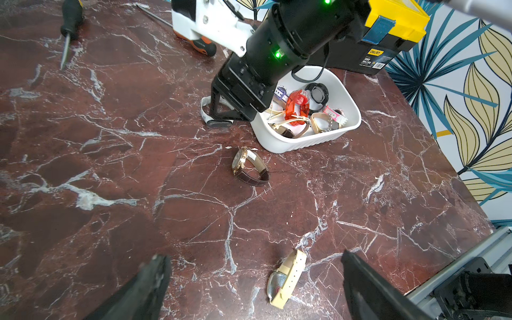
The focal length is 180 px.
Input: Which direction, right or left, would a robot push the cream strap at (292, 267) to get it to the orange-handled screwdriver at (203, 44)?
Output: left
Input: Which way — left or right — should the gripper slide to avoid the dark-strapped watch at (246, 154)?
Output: right
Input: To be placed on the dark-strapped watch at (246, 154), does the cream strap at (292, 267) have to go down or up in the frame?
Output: up
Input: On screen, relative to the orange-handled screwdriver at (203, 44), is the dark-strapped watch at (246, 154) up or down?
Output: down
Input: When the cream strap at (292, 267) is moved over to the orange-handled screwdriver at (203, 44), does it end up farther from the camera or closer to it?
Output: farther
